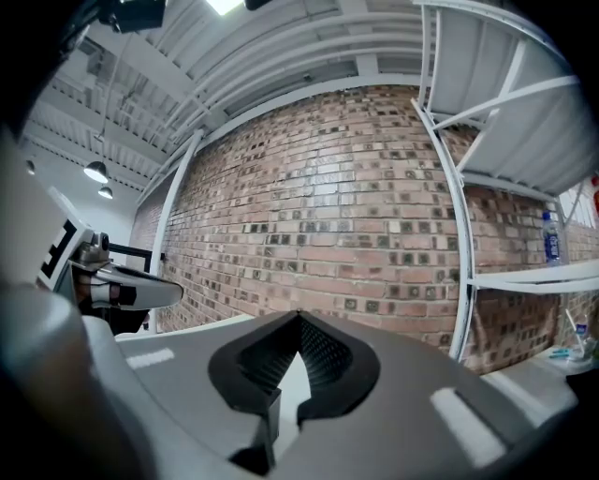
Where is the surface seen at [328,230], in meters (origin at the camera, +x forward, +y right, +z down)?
(0.591, 0.116, -0.038)

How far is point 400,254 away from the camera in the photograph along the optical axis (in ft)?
1.52

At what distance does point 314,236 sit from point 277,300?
1.083ft

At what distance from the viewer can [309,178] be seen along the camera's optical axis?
68.9cm

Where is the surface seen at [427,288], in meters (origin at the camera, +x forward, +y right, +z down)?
(0.396, 0.458, 0.178)

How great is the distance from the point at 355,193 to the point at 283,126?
32.06 inches

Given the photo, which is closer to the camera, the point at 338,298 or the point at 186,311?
the point at 338,298

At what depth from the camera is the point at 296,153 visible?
2.525 ft

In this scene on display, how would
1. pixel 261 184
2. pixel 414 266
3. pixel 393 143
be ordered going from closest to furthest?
1. pixel 414 266
2. pixel 393 143
3. pixel 261 184

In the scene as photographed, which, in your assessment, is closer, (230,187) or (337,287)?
(337,287)

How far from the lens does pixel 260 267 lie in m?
0.67

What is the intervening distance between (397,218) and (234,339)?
2.018 feet

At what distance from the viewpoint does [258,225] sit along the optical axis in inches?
29.10

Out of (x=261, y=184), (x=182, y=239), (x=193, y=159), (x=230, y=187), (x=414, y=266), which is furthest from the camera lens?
(x=193, y=159)

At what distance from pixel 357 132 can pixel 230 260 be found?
40.38 inches

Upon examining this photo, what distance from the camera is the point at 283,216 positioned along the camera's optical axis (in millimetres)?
693

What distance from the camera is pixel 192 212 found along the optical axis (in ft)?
3.59

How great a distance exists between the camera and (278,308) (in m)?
0.59

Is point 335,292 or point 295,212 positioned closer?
point 335,292

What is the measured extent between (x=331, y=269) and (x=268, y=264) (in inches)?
11.87

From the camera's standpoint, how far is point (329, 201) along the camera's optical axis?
619 millimetres

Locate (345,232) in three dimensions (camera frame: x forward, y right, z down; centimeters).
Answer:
(56.0, 18.3, -2.5)

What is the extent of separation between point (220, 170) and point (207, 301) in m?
1.05
